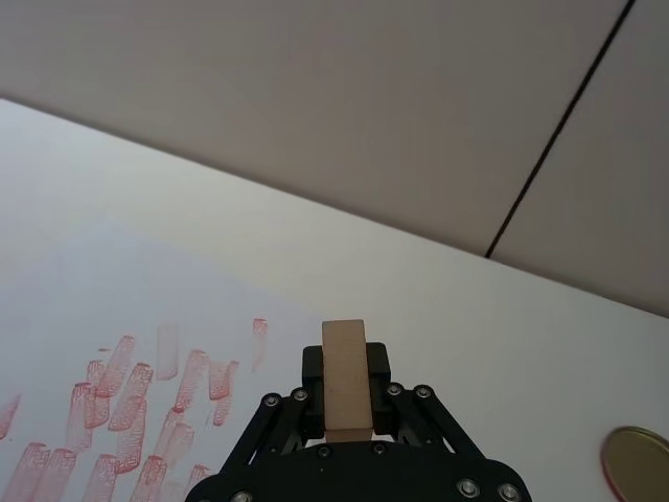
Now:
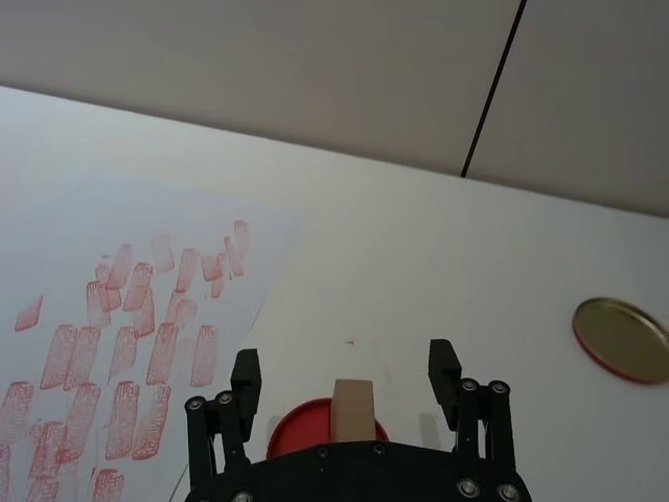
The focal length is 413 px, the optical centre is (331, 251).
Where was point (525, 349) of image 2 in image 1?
[545, 481]
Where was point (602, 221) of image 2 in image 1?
[634, 326]
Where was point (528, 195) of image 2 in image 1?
[556, 286]
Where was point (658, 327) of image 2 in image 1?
out of view
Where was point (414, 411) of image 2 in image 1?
out of view
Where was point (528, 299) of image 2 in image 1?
[551, 416]
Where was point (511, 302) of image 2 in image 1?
[532, 419]
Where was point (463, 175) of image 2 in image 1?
[488, 255]
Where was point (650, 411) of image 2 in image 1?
out of view
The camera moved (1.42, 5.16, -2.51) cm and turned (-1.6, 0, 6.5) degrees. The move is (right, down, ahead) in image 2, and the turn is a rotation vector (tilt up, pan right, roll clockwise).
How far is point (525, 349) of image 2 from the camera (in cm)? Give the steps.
Same point in image 1: (545, 481)
Lens distortion: small
Corrected for the turn = (545, 481) rotated by (1.6, 0, -6.5) degrees = (566, 441)
Shift in y = 441 − 349 = 92 px
Pixels from centre = 441 − 251 = 190 px
Depth = (focal length × move down − pixels from centre × move ahead) / shift = (413 × 5.16 − 190 × (-2.51)) / 92 = (2131.08 − (-476.9)) / 92 = 2607.98 / 92 = 28.3 cm
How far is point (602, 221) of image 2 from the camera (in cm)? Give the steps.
Same point in image 1: (634, 326)
Lens distortion: small
Corrected for the turn = (634, 326) rotated by (1.6, 0, -6.5) degrees = (639, 280)
Shift in y = 280 − 221 = 59 px
Pixels from centre = 280 − 251 = 29 px
Depth = (focal length × move down − pixels from centre × move ahead) / shift = (413 × 5.16 − 29 × (-2.51)) / 59 = (2131.08 − (-72.79)) / 59 = 2203.87 / 59 = 37.4 cm
